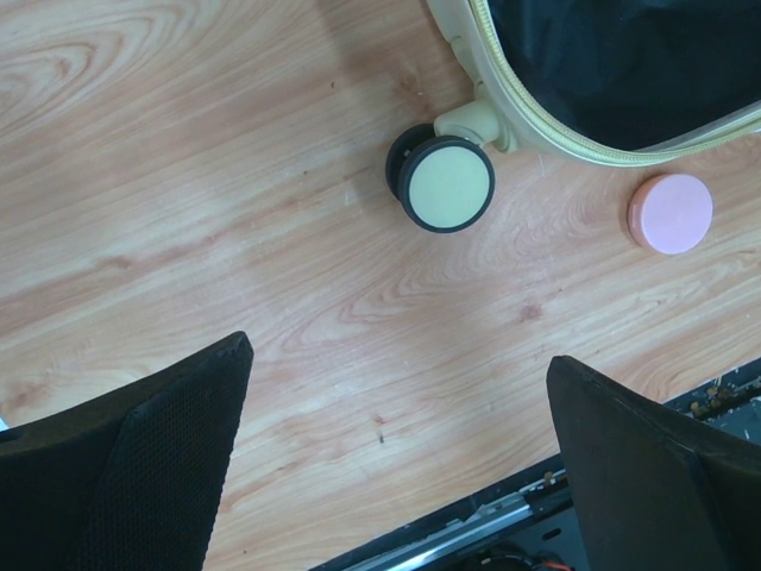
Looking through the camera, the pink disc at <673, 201> is about 13.6 in away.
Relative to my fingers, the pink disc at <673, 201> is on my right.
Along the gripper's pointing direction, the wheel at <438, 167> lies ahead of the fingertips by 5.8 in.
The off-center distance of the wheel at <438, 167> from the gripper centerline is 0.7 in to the right.
